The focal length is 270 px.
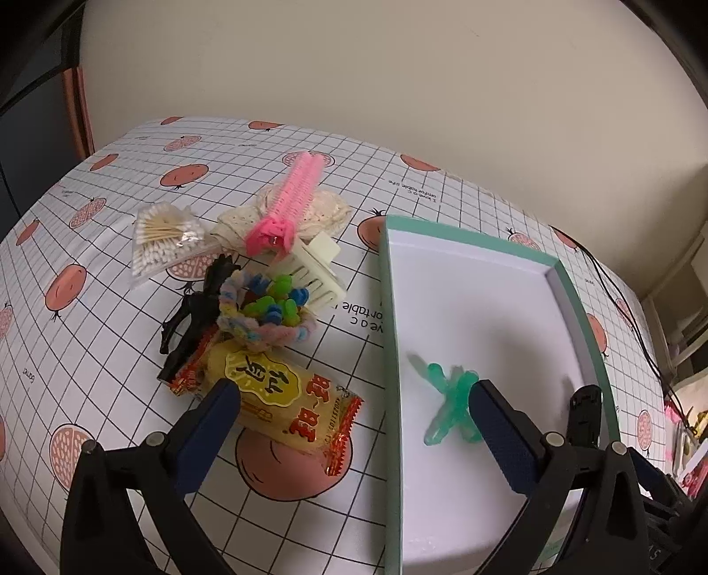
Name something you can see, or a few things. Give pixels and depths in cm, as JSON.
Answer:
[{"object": "black toy horse", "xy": [194, 314], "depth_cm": 15.6}, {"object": "yellow snack packet", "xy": [283, 398], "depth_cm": 12.7}, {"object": "pipe-cleaner basket", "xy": [266, 314], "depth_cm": 14.6}, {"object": "pink comb", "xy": [292, 199], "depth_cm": 17.9}, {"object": "cream clip", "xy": [317, 270], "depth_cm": 17.1}]

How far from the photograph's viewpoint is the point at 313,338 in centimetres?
18.8

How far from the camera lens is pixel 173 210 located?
0.667ft

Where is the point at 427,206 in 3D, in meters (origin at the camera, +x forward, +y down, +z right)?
(0.311, -0.120, 0.093)

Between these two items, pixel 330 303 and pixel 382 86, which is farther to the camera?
pixel 382 86

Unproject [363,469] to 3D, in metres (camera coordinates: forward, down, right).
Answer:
(0.142, 0.099, 0.006)

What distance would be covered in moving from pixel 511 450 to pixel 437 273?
0.624 ft

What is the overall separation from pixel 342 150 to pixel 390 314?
0.31 metres

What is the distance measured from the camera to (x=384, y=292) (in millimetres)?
205

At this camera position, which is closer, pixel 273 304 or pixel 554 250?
pixel 273 304

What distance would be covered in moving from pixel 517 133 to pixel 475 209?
0.19 meters

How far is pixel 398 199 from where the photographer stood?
1.012 feet

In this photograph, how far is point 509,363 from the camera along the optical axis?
19.7cm

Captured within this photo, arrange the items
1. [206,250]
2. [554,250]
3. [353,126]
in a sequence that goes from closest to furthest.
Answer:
[206,250], [554,250], [353,126]

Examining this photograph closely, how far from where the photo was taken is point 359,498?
5.13 inches

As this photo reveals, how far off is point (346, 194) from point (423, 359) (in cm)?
20.7

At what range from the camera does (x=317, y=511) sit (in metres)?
0.12

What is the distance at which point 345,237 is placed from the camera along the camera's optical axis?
0.25 meters
